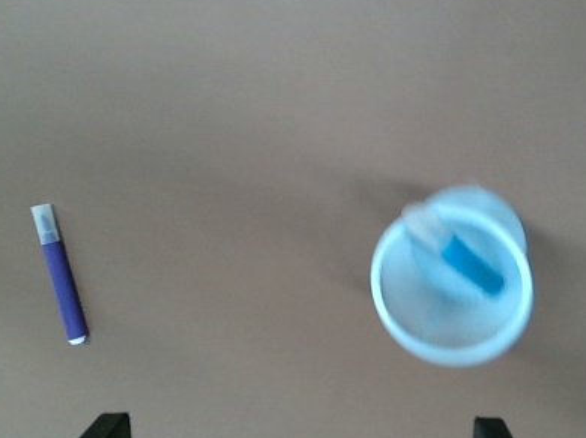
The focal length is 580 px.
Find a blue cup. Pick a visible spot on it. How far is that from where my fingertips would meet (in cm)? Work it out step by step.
Where the fingertips would meet: at (307, 431), depth ≈ 16.4 cm
Blue cup: at (441, 327), depth ≈ 37.2 cm
Ahead = object depth - fingertip depth = 37.2 - 16.4 = 20.8 cm
Right of the fingertips ≈ 7.1 cm
Down from the fingertips ≈ 0.9 cm
Straight-line distance = √(ahead² + right² + down²) = √(20.8² + 7.1² + 0.9²) = 22.0 cm
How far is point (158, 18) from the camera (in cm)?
45.5
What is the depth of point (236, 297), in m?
0.48
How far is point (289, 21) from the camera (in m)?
0.42
